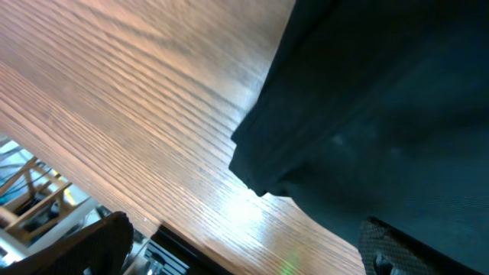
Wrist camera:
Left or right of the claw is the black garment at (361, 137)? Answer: Right.
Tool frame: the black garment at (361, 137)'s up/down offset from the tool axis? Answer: Up 0.8 inches.
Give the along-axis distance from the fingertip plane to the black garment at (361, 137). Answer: 1.5 inches.
